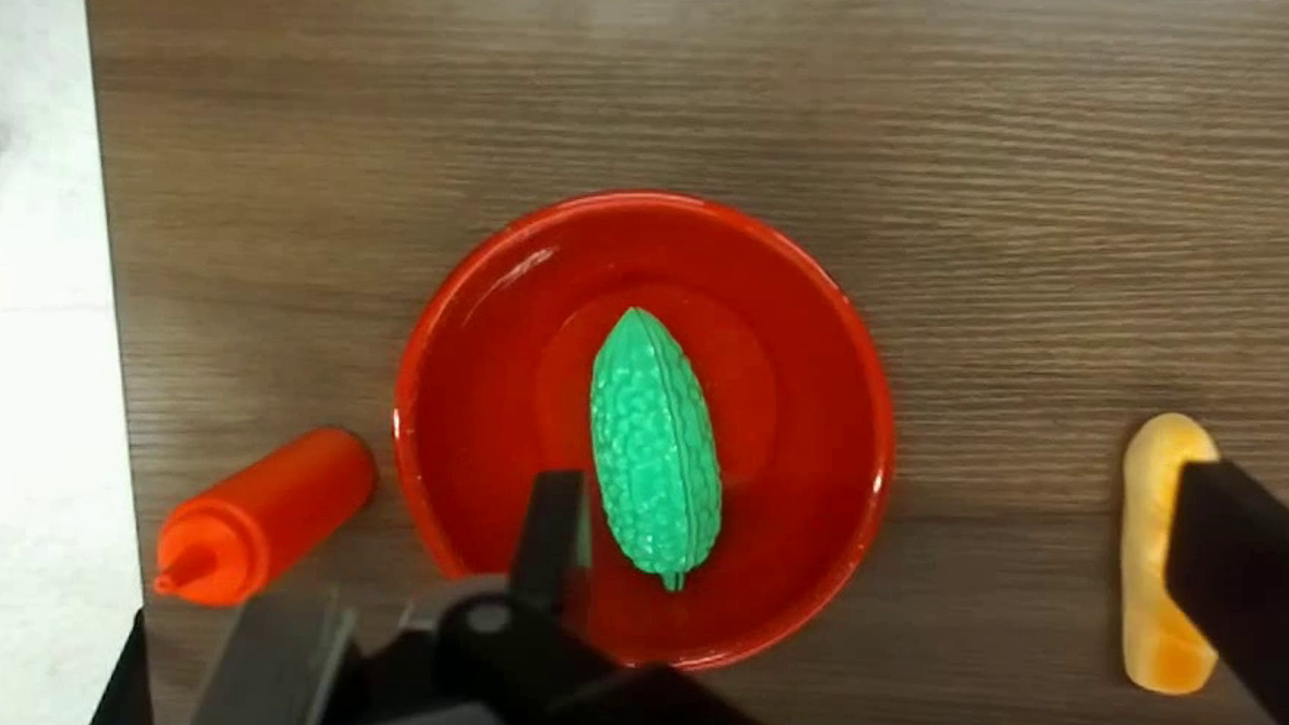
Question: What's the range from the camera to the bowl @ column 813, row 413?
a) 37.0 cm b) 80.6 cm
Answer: a) 37.0 cm

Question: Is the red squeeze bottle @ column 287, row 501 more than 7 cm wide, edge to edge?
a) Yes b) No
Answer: b) No

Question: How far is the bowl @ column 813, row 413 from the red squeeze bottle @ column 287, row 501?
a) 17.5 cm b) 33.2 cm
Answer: a) 17.5 cm

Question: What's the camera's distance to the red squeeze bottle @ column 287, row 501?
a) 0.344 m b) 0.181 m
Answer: a) 0.344 m

